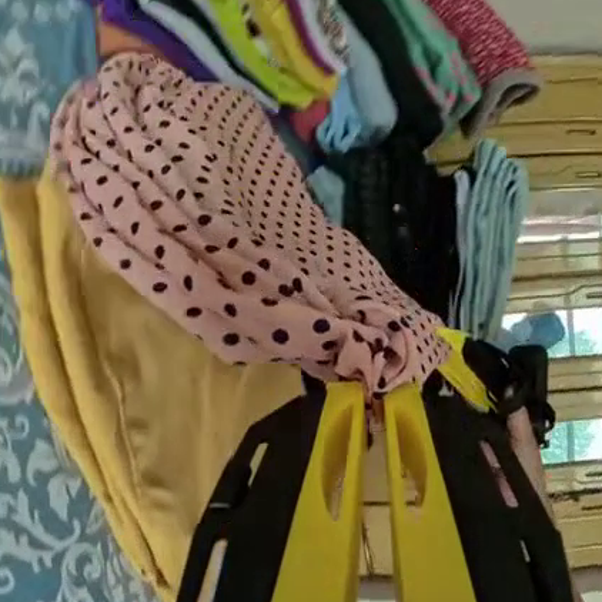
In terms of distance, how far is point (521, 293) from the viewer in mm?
1160

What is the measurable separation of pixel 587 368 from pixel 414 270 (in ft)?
3.025

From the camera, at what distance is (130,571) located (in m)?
0.263

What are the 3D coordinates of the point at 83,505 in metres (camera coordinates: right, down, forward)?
(-0.169, 0.138, 0.251)

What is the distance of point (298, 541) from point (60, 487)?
0.256 meters

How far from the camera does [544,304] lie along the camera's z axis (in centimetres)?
113.8

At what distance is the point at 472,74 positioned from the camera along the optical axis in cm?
70.7

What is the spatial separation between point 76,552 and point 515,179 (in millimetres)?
719

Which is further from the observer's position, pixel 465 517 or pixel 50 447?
pixel 50 447

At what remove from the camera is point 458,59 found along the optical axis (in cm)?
69.9

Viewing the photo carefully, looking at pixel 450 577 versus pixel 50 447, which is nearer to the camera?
pixel 450 577

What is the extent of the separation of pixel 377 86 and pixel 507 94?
0.269m

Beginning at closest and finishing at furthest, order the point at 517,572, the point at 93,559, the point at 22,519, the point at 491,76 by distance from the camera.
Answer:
the point at 517,572 → the point at 22,519 → the point at 93,559 → the point at 491,76

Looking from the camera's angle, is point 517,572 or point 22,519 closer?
point 517,572

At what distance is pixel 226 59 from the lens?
1.495ft

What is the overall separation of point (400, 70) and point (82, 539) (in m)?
0.851

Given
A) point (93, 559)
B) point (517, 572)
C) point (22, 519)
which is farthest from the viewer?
point (93, 559)

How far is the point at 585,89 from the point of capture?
99.8 cm

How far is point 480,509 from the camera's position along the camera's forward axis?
69 millimetres

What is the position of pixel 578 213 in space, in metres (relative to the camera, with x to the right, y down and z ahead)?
(0.837, -0.321, 1.061)

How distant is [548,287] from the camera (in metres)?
1.122

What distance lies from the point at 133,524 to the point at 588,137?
1432 mm

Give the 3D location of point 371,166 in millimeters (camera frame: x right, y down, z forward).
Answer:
(118, -245, 708)
